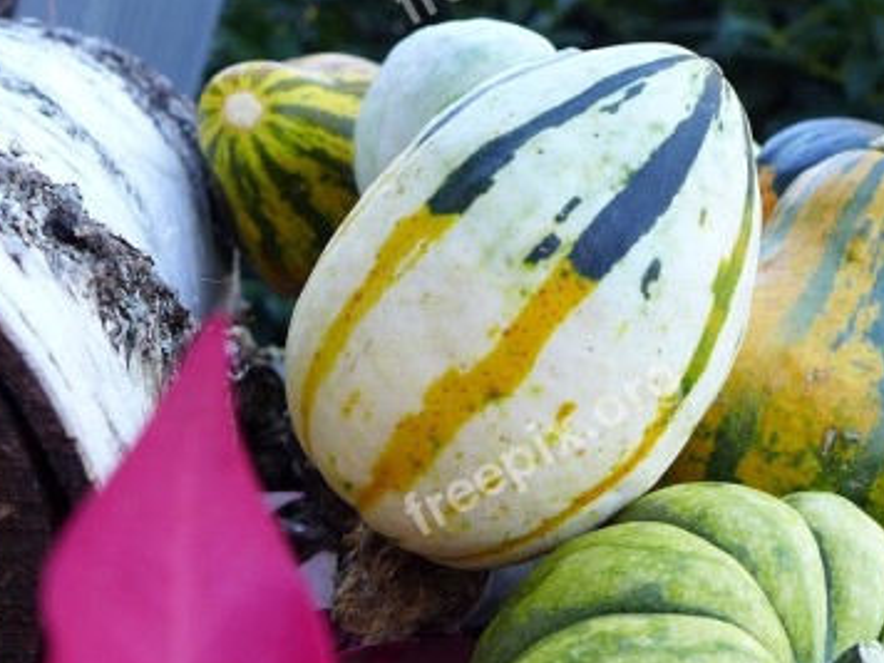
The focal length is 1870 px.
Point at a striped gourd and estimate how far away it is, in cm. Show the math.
Pixel: (532, 304)
Edge pixels: (368, 522), (711, 65)
Span in pixels = √((711 - 368)² + (522 - 65)²) = 571 px
Real span ≈ 8.5 cm
Depth = focal length · real span / span in pixels = 1870 · 8.5 / 571 = 27.8 cm
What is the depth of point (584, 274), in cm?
27.2
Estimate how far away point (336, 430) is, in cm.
28.2
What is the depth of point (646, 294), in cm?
27.7
